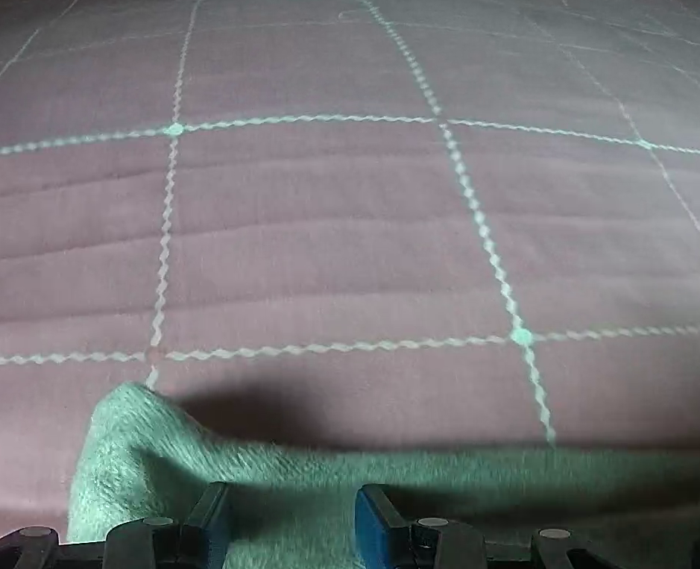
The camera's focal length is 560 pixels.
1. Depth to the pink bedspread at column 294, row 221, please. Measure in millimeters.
273 mm
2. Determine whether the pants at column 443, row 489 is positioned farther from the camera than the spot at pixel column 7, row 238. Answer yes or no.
no
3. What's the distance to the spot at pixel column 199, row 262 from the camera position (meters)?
0.252 m
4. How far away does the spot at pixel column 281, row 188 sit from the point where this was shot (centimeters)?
28.9 cm
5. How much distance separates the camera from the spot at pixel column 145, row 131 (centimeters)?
31.8 cm
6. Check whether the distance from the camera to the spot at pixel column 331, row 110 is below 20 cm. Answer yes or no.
no
